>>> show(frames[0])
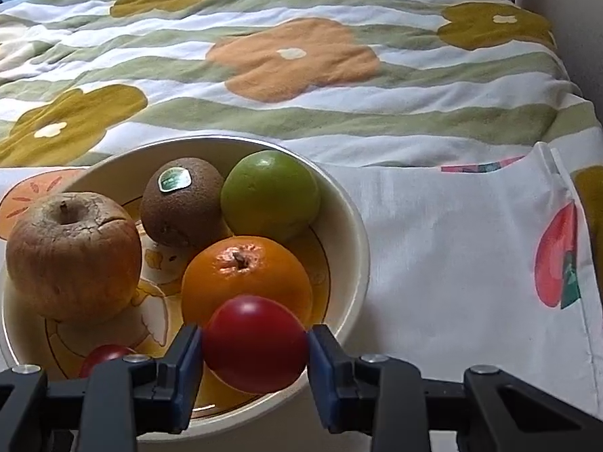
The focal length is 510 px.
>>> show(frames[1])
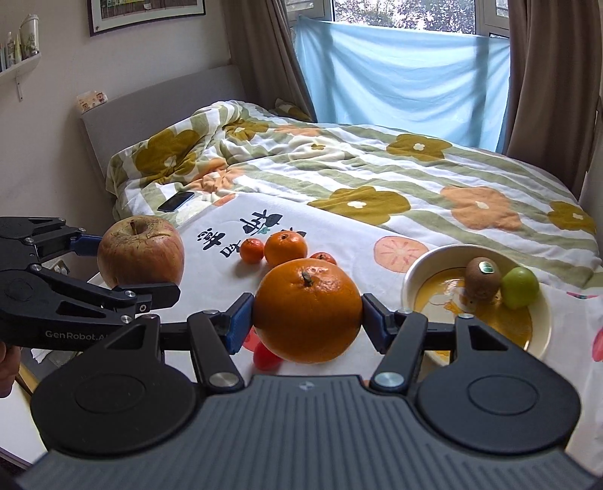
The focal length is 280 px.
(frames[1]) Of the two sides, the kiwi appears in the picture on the right.
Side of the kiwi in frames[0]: left.
